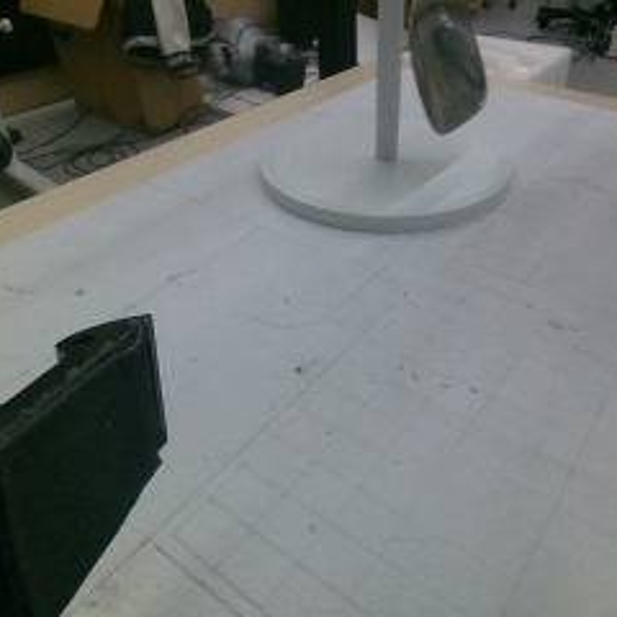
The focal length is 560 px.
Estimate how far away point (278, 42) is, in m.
2.49
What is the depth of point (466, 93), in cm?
39.0
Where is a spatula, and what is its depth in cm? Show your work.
Position in the image: (446, 65)
Edges: (415, 70), (478, 56)
Span in the image = √((478 − 415)² + (70 − 56)²) = 65 px
Physical span ≈ 4.4 cm
Distance = focal length × physical span / span in the image = 560 × 4.4 / 65 = 37.9 cm
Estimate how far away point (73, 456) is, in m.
0.06
